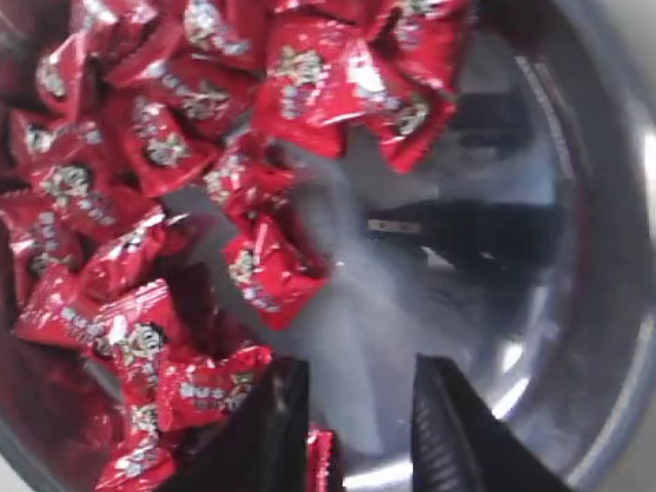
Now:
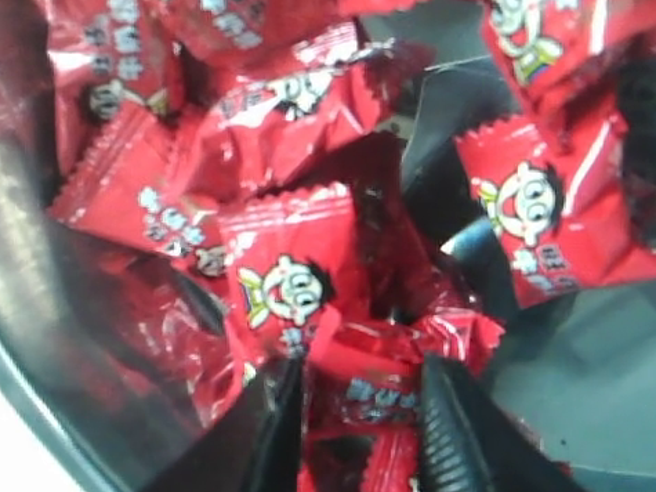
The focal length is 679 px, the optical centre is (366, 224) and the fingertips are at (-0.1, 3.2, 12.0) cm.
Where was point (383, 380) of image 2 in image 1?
[199, 382]
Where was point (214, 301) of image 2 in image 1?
[114, 381]
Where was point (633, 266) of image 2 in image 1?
[295, 281]
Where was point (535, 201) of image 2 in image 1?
[246, 263]
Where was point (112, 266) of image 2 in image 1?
[56, 375]
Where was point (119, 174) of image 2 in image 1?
[49, 302]
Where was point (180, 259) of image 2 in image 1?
[86, 346]
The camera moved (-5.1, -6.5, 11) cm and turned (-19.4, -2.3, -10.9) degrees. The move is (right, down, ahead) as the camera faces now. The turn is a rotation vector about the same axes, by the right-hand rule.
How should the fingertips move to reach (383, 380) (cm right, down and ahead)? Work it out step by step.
Same point in image 1: (199, 382)
Lens distortion: small
Corrected for the turn = (199, 382) rotated by (19.4, 2.3, 10.9) degrees = (225, 119)
Shift in y = 119 - 380 = -261 px
Pixels from centre = 119 - 224 = -105 px
Depth = (focal length * move down - pixels from centre * move ahead) / shift = (679 * (-6.5) - (-105) * 11) / (-261) = (-4413.5 - (-1155)) / (-261) = -3258.5 / (-261) = 12.5 cm
Right of the camera = (x - centre x) * depth / focal length = (383 - 366) * 12.5 / 679 = 0.3 cm
Down from the camera = (y - centre y) * depth / focal length = (380 - 224) * 12.5 / 679 = 2.9 cm
Offset = (right, down, depth) - fingertips = (0.3, 2.9, 12.5) - (-0.1, 3.2, 12.0) = (0.4, -0.3, 0.5) cm
Would closing now pinch that exact spot? maybe
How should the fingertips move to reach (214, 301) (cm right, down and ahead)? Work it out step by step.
Same point in image 1: (114, 381)
Lens distortion: small
Corrected for the turn = (114, 381) rotated by (19.4, 2.3, 10.9) degrees = (144, 102)
Shift in y = 102 - 301 = -199 px
Pixels from centre = 102 - 224 = -122 px
Depth = (focal length * move down - pixels from centre * move ahead) / shift = (679 * (-6.5) - (-122) * 11) / (-199) = (-4413.5 - (-1342)) / (-199) = -3071.5 / (-199) = 15.4 cm
Right of the camera = (x - centre x) * depth / focal length = (214 - 366) * 15.4 / 679 = -3.4 cm
Down from the camera = (y - centre y) * depth / focal length = (301 - 224) * 15.4 / 679 = 1.7 cm
Offset = (right, down, depth) - fingertips = (-3.4, 1.7, 15.4) - (-0.1, 3.2, 12.0) = (-3.3, -1.5, 3.4) cm
Would closing now pinch that exact spot? no
